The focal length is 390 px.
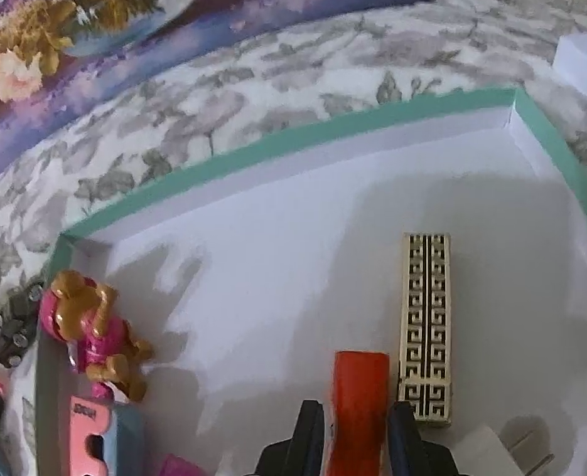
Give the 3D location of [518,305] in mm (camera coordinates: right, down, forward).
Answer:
(97, 26, 146)

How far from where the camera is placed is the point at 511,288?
15.0 centimetres

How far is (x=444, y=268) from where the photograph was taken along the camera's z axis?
14.9 cm

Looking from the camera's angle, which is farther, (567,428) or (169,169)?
(169,169)

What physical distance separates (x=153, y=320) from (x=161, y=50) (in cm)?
29.2

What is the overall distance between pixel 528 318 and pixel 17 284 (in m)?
0.36

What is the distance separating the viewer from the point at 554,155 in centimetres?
16.2

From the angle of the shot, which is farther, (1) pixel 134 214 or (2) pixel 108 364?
(1) pixel 134 214

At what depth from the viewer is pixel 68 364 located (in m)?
0.19

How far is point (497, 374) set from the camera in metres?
0.13

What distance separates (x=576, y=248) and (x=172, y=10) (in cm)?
38.4

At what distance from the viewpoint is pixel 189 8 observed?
322 mm

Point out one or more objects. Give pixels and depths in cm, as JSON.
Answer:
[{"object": "patterned box", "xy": [426, 327], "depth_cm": 13.8}, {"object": "red tube", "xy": [358, 421], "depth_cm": 11.6}]

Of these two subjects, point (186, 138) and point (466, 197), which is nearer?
point (466, 197)

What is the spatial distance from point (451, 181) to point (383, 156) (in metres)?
0.04

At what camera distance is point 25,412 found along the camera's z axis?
0.20 meters

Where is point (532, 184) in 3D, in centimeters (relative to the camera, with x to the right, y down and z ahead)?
(12.3, -3.3, 17.6)

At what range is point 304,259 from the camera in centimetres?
18.8
